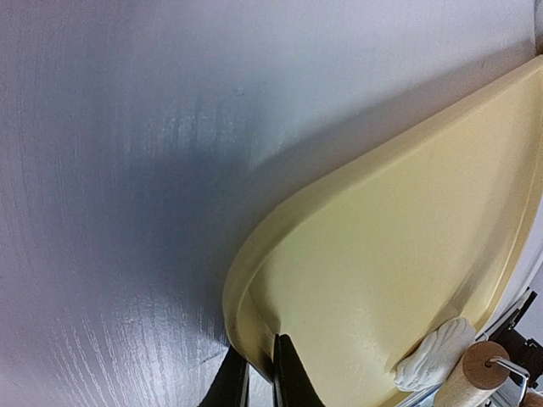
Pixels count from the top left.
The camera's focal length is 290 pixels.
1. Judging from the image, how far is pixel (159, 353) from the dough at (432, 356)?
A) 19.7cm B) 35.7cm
A) 19.7cm
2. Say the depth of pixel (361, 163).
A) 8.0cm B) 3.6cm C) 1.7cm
A) 8.0cm
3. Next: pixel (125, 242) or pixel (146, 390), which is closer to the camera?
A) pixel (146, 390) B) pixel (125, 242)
B) pixel (125, 242)
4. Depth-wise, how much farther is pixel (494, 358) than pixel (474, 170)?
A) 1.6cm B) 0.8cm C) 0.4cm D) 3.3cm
D) 3.3cm
